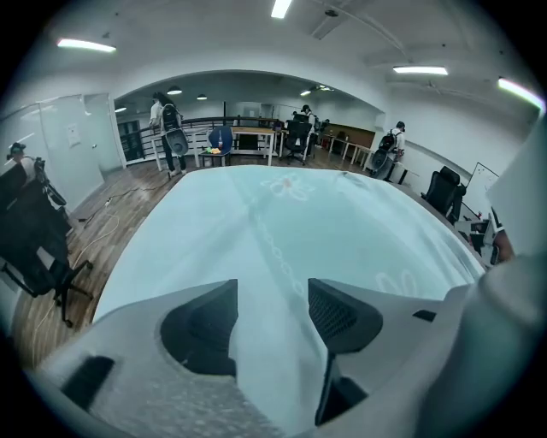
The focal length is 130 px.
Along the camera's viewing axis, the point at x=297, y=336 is 4.2 inches out.
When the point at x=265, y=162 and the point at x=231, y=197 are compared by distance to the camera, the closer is the point at x=231, y=197.
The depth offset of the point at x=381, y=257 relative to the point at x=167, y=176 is -73.6 inches.
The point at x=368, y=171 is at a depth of 151.9 inches.
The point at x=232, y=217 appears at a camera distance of 9.3 inches.
